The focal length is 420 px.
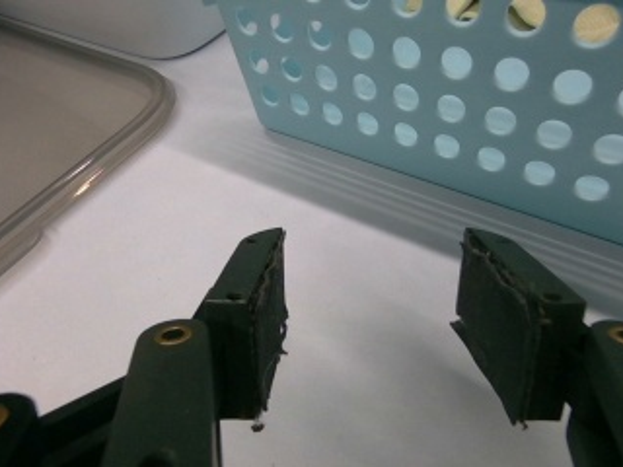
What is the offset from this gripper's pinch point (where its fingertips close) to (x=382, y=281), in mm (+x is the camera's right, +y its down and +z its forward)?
(8, 9, 26)

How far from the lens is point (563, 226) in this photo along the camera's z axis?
5.42 inches

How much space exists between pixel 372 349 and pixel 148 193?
0.376ft

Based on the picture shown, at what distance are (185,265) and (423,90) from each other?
0.100 meters

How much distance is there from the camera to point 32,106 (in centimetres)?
23.3

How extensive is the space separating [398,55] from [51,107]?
0.194 metres

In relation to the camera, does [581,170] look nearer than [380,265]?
Yes

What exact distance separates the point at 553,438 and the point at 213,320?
90mm

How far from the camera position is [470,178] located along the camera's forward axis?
0.472 ft

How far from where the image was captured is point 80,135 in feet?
0.689

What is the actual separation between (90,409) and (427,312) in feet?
0.309

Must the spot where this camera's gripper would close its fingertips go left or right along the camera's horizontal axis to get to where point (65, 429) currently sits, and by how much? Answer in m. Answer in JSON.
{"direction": "left", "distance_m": 0.049}

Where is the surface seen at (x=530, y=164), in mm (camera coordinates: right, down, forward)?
(67, -21, 126)

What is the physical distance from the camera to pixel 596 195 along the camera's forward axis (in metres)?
0.120

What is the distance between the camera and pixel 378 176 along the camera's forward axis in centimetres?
16.6

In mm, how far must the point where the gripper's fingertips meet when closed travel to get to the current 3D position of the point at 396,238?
38

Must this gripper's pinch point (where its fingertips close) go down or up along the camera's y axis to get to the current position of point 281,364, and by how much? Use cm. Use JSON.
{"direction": "down", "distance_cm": 3.2}

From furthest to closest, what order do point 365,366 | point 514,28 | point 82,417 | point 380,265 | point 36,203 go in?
1. point 36,203
2. point 380,265
3. point 365,366
4. point 514,28
5. point 82,417

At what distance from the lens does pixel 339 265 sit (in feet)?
0.472

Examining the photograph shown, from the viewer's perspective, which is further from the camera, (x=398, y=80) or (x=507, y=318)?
(x=398, y=80)

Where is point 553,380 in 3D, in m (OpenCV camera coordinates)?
(0.040, 0.024, 0.068)

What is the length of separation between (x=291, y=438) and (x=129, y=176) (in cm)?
13.3

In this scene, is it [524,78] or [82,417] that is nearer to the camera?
[82,417]

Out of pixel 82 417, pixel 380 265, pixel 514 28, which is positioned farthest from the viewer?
pixel 380 265

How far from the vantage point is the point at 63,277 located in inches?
6.27

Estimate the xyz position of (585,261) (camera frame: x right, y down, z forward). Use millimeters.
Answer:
(87, 9, 129)

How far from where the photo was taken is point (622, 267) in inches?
4.96
